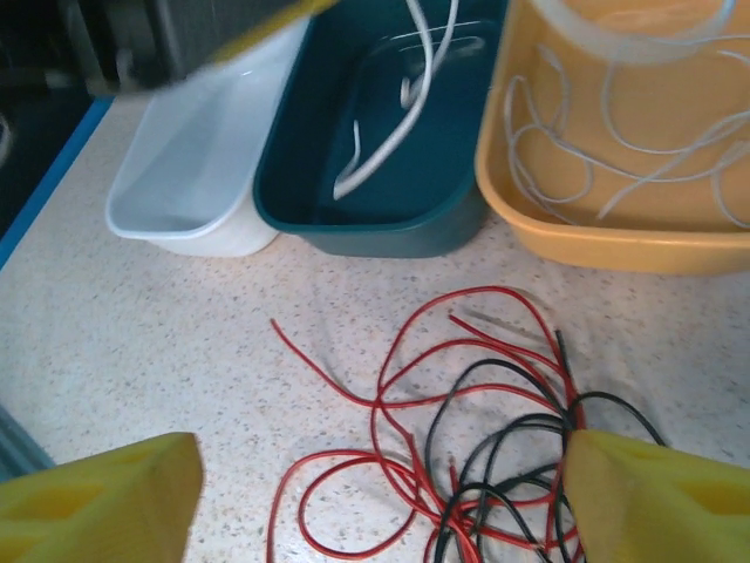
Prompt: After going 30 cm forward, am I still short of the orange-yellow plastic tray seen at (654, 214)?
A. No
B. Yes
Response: A. No

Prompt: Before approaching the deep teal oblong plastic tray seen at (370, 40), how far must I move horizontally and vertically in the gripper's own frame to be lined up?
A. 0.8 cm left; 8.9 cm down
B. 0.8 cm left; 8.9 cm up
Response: B. 0.8 cm left; 8.9 cm up

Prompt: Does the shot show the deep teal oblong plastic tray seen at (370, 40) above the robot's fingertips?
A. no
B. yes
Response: B. yes

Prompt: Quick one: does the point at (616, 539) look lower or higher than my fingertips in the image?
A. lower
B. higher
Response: A. lower

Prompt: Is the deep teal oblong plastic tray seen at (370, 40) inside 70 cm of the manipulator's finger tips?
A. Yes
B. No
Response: A. Yes

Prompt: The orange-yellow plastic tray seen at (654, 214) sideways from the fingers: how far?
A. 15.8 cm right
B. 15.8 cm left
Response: A. 15.8 cm right

